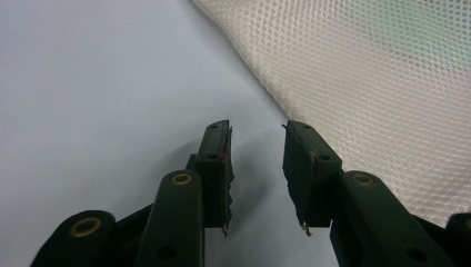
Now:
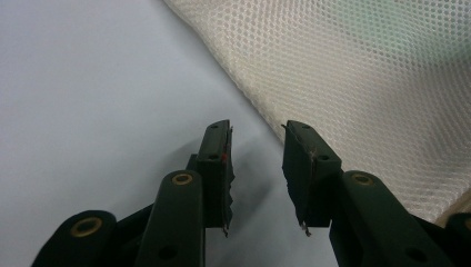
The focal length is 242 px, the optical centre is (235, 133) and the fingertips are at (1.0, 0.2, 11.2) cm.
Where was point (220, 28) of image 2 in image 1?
[246, 25]
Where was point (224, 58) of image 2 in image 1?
[249, 54]
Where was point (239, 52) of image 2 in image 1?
[263, 49]
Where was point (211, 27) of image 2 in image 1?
[237, 23]
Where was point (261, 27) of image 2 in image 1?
[285, 25]
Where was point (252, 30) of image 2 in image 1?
[276, 28]
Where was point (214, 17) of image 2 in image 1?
[241, 14]
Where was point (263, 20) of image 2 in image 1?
[288, 19]
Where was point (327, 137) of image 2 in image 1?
[347, 134]
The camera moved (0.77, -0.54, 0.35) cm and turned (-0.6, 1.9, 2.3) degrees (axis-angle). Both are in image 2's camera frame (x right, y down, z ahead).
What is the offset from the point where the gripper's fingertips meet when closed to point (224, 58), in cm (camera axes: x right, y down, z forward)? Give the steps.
In image 1: (249, 54)
Lens distortion: small
Corrected for the turn = (249, 54) rotated by (0.6, -1.9, -2.3) degrees = (238, 51)
Shift in x = 238 − 224 = 14 px
Pixels from centre = 238 − 235 = 3 px
Depth = (focal length × move right − pixels from centre × move ahead) ÷ shift = (242 × 0.77 − 3 × 0.35) ÷ 14 = (186.34 − 1.05) ÷ 14 = 185.29 ÷ 14 = 13.2 cm
Right of the camera = (x − centre x) × depth ÷ focal length = (224 − 235) × 13.2 ÷ 242 = -0.6 cm
Down from the camera = (y − centre y) × depth ÷ focal length = (58 − 133) × 13.2 ÷ 242 = -4.1 cm
From the fingertips = (right, down, depth) − fingertips = (-0.6, -4.1, 13.2) − (1.0, 0.2, 11.2) = (-1.6, -4.3, 2.0) cm
Would closing now pinch that exact spot? no
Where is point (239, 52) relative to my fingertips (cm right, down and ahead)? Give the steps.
In image 1: (263, 49)
Lens distortion: small
Corrected for the turn = (263, 49) rotated by (0.6, -1.9, -2.3) degrees = (252, 46)
Shift in x = 252 − 239 = 13 px
Pixels from centre = 252 − 235 = 17 px
Depth = (focal length × move right − pixels from centre × move ahead) ÷ shift = (242 × 0.77 − 17 × 0.35) ÷ 13 = (186.34 − 5.95) ÷ 13 = 180.39 ÷ 13 = 13.9 cm
Right of the camera = (x − centre x) × depth ÷ focal length = (239 − 235) × 13.9 ÷ 242 = 0.2 cm
Down from the camera = (y − centre y) × depth ÷ focal length = (52 − 133) × 13.9 ÷ 242 = -4.7 cm
From the fingertips = (right, down, depth) − fingertips = (0.2, -4.7, 13.9) − (1.0, 0.2, 11.2) = (-0.8, -4.9, 2.7) cm
Would closing now pinch that exact spot? no
